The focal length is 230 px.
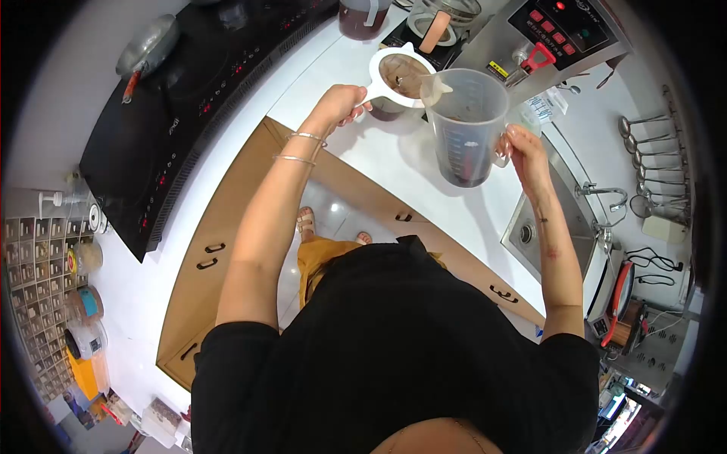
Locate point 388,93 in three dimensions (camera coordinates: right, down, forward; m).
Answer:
(0.052, -0.237, 0.334)

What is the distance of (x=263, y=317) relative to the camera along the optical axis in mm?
218

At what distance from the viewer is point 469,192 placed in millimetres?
522

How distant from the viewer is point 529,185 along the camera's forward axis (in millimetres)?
262

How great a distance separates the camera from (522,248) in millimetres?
777

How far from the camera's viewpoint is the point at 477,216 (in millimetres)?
531

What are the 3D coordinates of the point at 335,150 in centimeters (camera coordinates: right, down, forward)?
(-4.8, -18.4, 48.2)

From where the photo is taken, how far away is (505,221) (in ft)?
1.780

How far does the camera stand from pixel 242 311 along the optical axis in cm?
20.7

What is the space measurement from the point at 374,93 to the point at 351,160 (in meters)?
0.178

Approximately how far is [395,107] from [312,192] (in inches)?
35.71

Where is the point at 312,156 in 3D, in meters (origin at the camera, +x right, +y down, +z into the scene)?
(-0.061, -0.109, 0.305)

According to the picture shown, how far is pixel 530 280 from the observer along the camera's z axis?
0.562 meters

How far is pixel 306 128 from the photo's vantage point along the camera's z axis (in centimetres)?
28.0
